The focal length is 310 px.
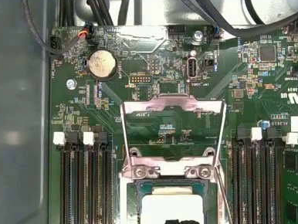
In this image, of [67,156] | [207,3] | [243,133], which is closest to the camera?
[207,3]

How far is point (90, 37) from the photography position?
0.220m

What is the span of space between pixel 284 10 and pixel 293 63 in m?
0.048

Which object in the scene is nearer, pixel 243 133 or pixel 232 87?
pixel 243 133

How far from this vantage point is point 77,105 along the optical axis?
0.754 ft

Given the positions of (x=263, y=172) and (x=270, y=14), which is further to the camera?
(x=270, y=14)

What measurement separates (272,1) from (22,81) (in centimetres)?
19.6

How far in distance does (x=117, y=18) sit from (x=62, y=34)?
0.151 feet

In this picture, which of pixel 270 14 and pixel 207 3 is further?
pixel 270 14

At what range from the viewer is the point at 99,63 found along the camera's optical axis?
0.225m

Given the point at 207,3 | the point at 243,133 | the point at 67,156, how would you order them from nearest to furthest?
the point at 207,3, the point at 243,133, the point at 67,156

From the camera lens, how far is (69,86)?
0.229m

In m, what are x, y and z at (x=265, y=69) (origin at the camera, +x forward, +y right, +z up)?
(0.224, 0.086, 0.031)

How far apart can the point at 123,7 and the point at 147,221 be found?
164mm

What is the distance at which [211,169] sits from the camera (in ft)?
0.711

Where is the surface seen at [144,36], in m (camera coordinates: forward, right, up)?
(0.231, -0.003, 0.056)

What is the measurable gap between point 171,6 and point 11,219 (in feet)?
0.617

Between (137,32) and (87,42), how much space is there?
0.037 m

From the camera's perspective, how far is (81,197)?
8.76 inches

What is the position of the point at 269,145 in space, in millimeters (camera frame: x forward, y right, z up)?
(211, 85, -24)

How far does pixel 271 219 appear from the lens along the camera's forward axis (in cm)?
21.3

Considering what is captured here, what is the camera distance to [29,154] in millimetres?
204

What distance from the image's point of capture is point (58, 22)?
0.813 ft
